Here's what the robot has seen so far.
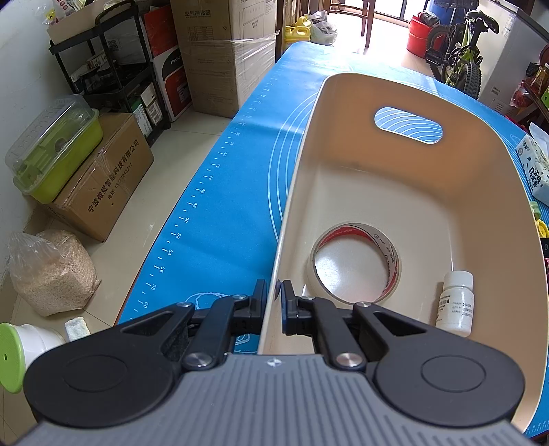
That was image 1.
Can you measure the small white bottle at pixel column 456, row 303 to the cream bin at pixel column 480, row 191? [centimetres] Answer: 12.4 cm
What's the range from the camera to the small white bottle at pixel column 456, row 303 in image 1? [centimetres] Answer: 18.5 cm
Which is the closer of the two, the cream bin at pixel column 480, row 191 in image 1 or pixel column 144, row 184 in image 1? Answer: the cream bin at pixel column 480, row 191 in image 1
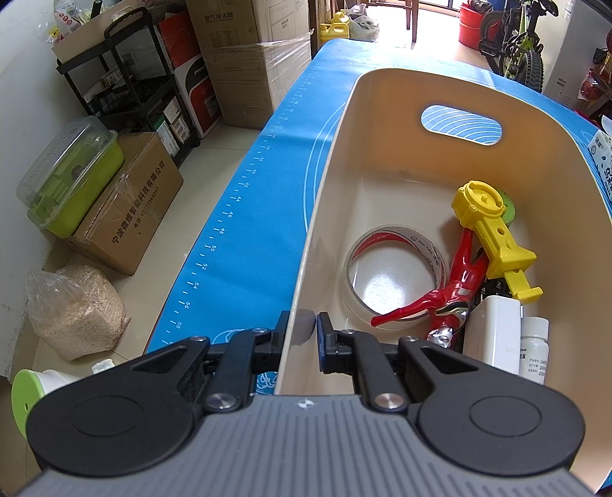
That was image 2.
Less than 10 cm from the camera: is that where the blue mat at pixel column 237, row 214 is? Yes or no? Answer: no
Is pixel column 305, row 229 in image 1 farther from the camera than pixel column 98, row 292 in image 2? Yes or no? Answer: no
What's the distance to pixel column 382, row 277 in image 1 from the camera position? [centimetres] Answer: 22.7 cm
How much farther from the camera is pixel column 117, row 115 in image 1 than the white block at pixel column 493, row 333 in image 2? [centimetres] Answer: 56.1 cm
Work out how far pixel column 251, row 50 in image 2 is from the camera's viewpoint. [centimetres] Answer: 70.4 cm
